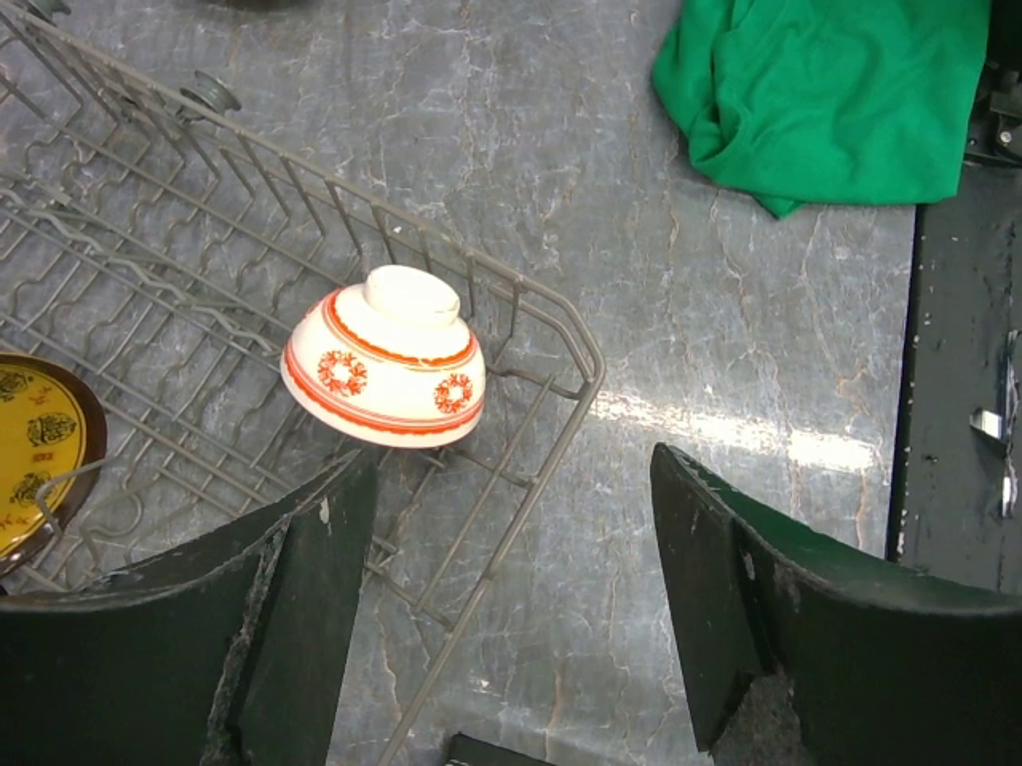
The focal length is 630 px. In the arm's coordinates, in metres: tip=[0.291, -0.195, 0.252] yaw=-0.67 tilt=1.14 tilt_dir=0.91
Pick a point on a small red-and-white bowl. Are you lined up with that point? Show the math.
Small red-and-white bowl: pixel (385, 363)
Spot straight below the gripper: (530, 516)
Offset right in the picture ≈ -0.067 m
Offset up in the picture ≈ 0.067 m
Picture right, in the arm's axes = (cos(yaw), sin(yaw)) = (cos(-0.67), sin(-0.67)) = (0.784, -0.621)
Picture up, in the arm's axes = (-sin(yaw), cos(yaw)) = (0.621, 0.784)
Move = offset right · picture right + offset up · picture up = -0.067 · (0.784, -0.621) + 0.067 · (0.621, 0.784) = (-0.011, 0.094) m
Target = tip + move = (0.291, -0.195) + (-0.011, 0.094) = (0.280, -0.101) m
Length of the move = √((-0.011)² + 0.094²) = 0.095 m
Lined up (within 0.02 m)? 0.095 ≥ 0.02, so no
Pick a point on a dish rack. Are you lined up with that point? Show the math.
Dish rack: pixel (171, 240)
Spot straight below the gripper: (530, 516)
Offset right in the picture ≈ -0.241 m
Offset up in the picture ≈ 0.184 m
Picture right, in the arm's axes = (cos(yaw), sin(yaw)) = (cos(-0.67), sin(-0.67)) = (0.784, -0.621)
Picture up, in the arm's axes = (-sin(yaw), cos(yaw)) = (0.621, 0.784)
Move = offset right · picture right + offset up · picture up = -0.241 · (0.784, -0.621) + 0.184 · (0.621, 0.784) = (-0.075, 0.294) m
Target = tip + move = (0.291, -0.195) + (-0.075, 0.294) = (0.216, 0.099) m
Length of the move = √((-0.075)² + 0.294²) = 0.303 m
Lined up (within 0.02 m)? 0.303 ≥ 0.02, so no
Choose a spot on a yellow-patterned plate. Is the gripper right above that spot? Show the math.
Yellow-patterned plate: pixel (51, 415)
Spot straight below the gripper: (530, 516)
Offset right in the picture ≈ -0.268 m
Offset up in the picture ≈ 0.053 m
Picture right, in the arm's axes = (cos(yaw), sin(yaw)) = (cos(-0.67), sin(-0.67)) = (0.784, -0.621)
Picture up, in the arm's axes = (-sin(yaw), cos(yaw)) = (0.621, 0.784)
Move = offset right · picture right + offset up · picture up = -0.268 · (0.784, -0.621) + 0.053 · (0.621, 0.784) = (-0.177, 0.208) m
Target = tip + move = (0.291, -0.195) + (-0.177, 0.208) = (0.114, 0.013) m
Length of the move = √((-0.177)² + 0.208²) = 0.273 m
Lined up (within 0.02 m)? 0.273 ≥ 0.02, so no
